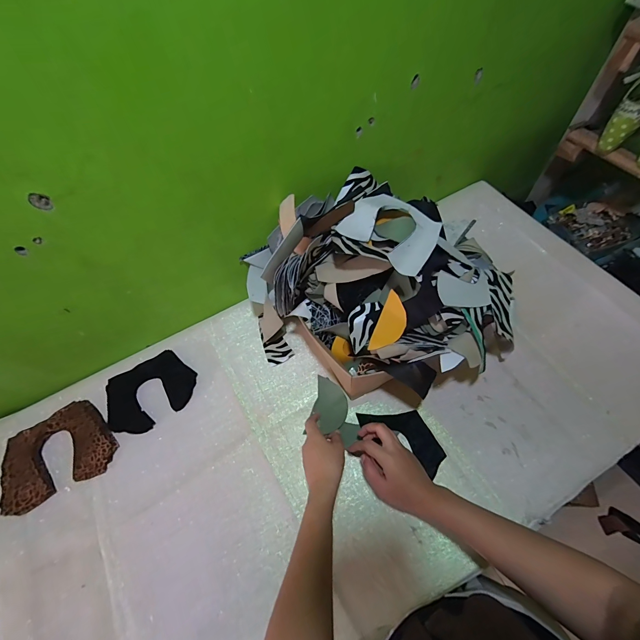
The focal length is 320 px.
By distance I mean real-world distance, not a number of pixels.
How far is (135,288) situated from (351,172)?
1.411 feet

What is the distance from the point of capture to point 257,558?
470mm

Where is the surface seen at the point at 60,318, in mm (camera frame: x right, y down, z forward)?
(-412, -2, 505)

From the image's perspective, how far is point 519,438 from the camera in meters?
0.525

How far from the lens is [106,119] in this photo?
0.366m

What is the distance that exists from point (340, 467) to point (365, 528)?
11.4 centimetres

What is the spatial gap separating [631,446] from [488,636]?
1.314 feet

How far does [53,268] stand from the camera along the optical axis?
44.9 centimetres

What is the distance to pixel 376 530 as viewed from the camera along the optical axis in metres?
0.479

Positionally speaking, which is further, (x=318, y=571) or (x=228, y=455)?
(x=228, y=455)

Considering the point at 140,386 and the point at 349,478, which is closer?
the point at 349,478

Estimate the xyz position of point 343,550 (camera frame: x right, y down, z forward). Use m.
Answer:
(0.034, 0.339, 0.470)

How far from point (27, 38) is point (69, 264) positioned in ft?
0.850

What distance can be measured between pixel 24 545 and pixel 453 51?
1.031 m

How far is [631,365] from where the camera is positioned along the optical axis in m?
0.566

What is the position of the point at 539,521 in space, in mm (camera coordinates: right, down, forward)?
(320, 294, 465)

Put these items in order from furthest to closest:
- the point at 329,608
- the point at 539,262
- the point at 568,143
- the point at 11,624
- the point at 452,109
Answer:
1. the point at 568,143
2. the point at 539,262
3. the point at 452,109
4. the point at 11,624
5. the point at 329,608

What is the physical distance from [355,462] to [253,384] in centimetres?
22.9

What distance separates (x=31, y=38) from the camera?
0.969 feet

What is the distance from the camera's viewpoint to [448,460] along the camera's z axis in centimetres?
51.9

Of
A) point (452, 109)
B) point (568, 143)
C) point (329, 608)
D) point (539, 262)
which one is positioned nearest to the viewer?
point (329, 608)

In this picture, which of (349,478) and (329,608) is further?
(349,478)

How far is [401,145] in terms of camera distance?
0.606 meters
